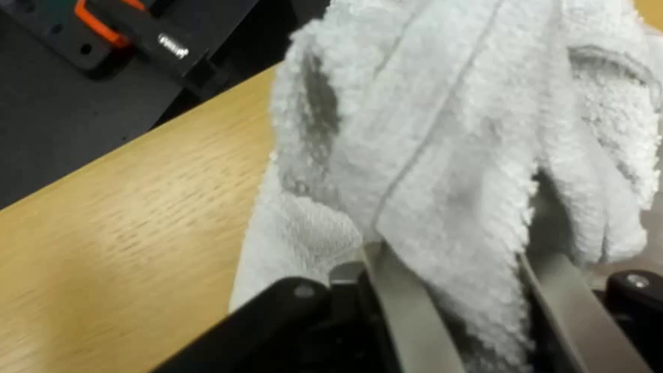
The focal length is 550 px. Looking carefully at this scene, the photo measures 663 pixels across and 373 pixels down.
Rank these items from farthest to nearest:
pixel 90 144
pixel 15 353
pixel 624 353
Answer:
pixel 90 144 → pixel 15 353 → pixel 624 353

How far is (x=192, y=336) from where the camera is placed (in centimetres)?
22.3

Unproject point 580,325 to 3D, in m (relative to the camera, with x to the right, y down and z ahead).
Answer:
(0.042, 0.024, 0.096)

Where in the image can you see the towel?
(447, 93)

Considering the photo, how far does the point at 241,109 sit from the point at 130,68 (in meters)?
0.099

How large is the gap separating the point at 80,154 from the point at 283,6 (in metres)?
0.146

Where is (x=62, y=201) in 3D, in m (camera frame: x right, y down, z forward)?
(-0.121, 0.007, 0.246)

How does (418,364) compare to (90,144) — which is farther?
(90,144)

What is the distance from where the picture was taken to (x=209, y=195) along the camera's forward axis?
0.238 metres

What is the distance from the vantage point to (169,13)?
0.312 m

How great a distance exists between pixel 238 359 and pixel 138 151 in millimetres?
174

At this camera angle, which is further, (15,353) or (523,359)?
(15,353)

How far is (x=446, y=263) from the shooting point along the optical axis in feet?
0.384

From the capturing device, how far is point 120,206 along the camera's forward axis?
24.2cm

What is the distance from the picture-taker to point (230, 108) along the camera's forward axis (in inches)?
9.70

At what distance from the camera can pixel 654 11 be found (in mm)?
240

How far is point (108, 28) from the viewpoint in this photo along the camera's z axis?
0.961 feet

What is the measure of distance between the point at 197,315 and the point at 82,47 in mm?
173
